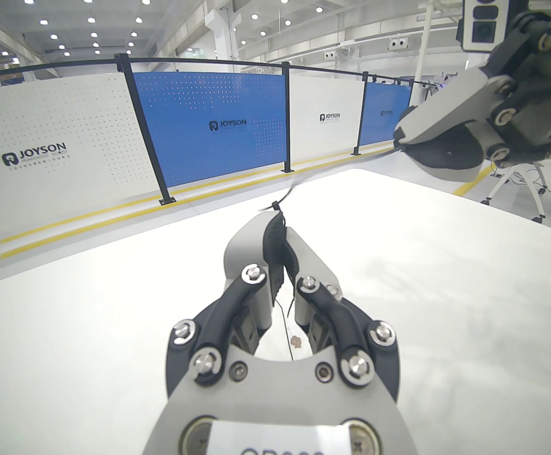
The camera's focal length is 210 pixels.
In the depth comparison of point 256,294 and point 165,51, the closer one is point 256,294.
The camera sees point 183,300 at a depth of 265 millimetres.
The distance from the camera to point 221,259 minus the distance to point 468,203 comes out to -123 millimetres.
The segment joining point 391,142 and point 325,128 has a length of 1752 millimetres.
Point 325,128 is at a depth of 2790 millimetres.
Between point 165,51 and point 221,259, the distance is 6433 millimetres.
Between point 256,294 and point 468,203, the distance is 594 millimetres.
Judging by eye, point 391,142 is 3758 millimetres from the camera.
